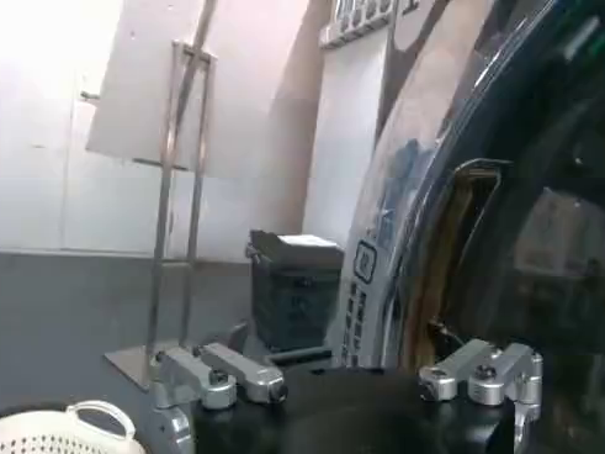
nearer of the spot at pixel 110,343 and the spot at pixel 286,90	The spot at pixel 110,343.
camera-to-spot at pixel 208,195 distance	3.11 m.
distance from camera to the spot at pixel 200,109	1.37 m.
lens-to-spot at pixel 94,46 distance	2.92 m.
